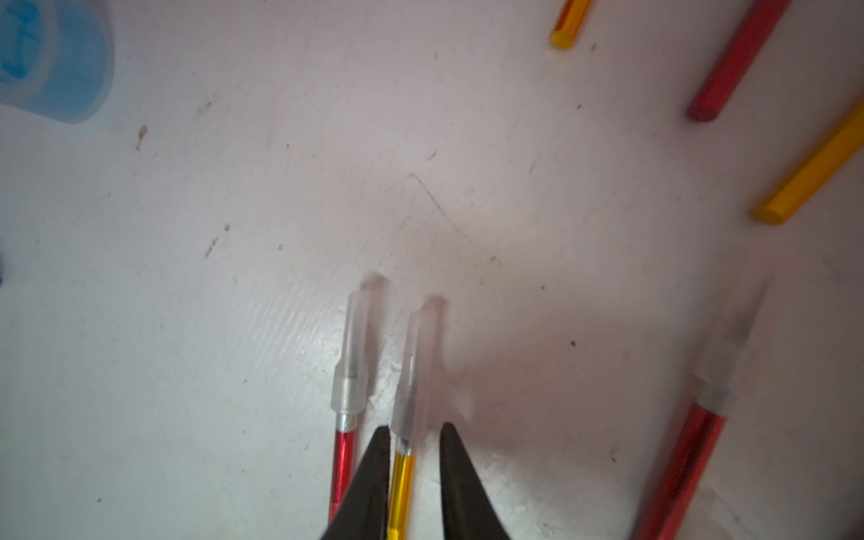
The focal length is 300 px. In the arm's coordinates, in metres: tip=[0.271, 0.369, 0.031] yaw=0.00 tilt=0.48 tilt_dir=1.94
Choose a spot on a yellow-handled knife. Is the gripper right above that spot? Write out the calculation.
Yellow-handled knife: at (401, 478)
Going straight down, the gripper lands at: (426, 418)
Gap right in the image ≈ -0.009 m
Gap up in the image ≈ -0.021 m
Image right, in the arm's axes = (cos(yaw), sin(yaw)) = (cos(0.00), sin(0.00)) = (1.000, 0.000)
Image up, in the arm's axes = (-sin(yaw), cos(yaw)) = (0.000, 1.000)
Move = gap right * image right + gap up * image up = -0.009 * (1.000, 0.000) + (-0.021) * (0.000, 1.000) = (-0.009, -0.021) m
Target = tip + move = (0.271, 0.369) + (-0.009, -0.021) = (0.262, 0.348) m
Distance to move = sqrt((-0.009)^2 + (-0.021)^2) = 0.023 m
Lined up (within 0.02 m)? 0.023 >= 0.02, so no
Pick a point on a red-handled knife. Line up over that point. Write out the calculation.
Red-handled knife: at (343, 462)
Going straight down, the gripper lands at: (426, 418)
Gap right in the image ≈ -0.031 m
Gap up in the image ≈ -0.017 m
Image right, in the arm's axes = (cos(yaw), sin(yaw)) = (cos(0.00), sin(0.00)) = (1.000, 0.000)
Image up, in the arm's axes = (-sin(yaw), cos(yaw)) = (0.000, 1.000)
Move = gap right * image right + gap up * image up = -0.031 * (1.000, 0.000) + (-0.017) * (0.000, 1.000) = (-0.031, -0.017) m
Target = tip + move = (0.271, 0.369) + (-0.031, -0.017) = (0.240, 0.352) m
Distance to move = sqrt((-0.031)^2 + (-0.017)^2) = 0.035 m
Lined up already (within 0.02 m)? 0.035 >= 0.02, so no
